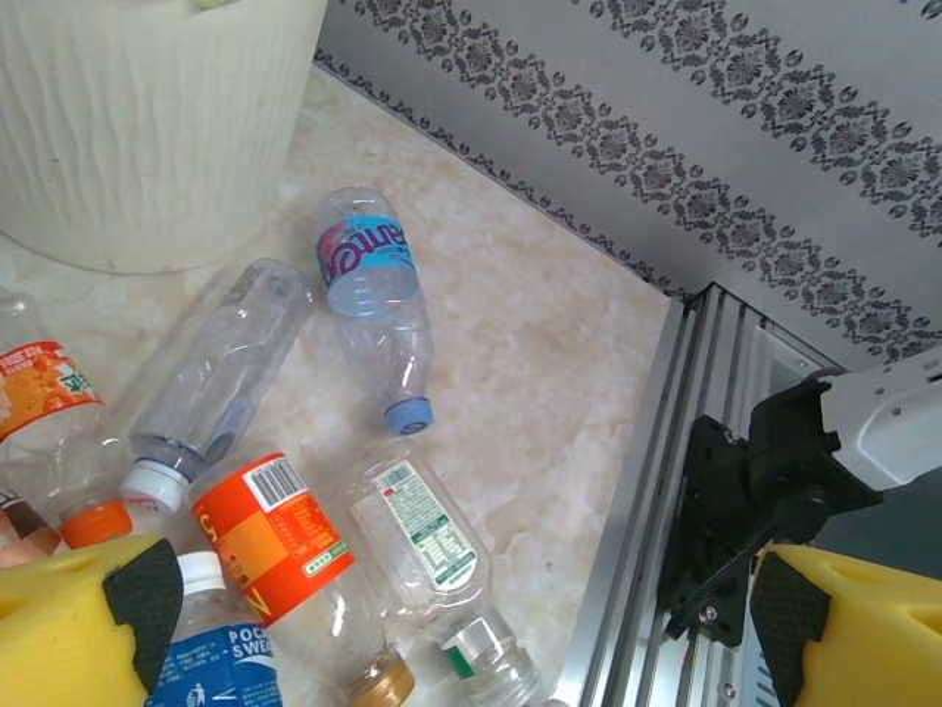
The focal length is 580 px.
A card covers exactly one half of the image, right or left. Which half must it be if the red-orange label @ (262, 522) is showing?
right

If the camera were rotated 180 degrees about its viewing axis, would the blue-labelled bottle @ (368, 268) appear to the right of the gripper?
yes

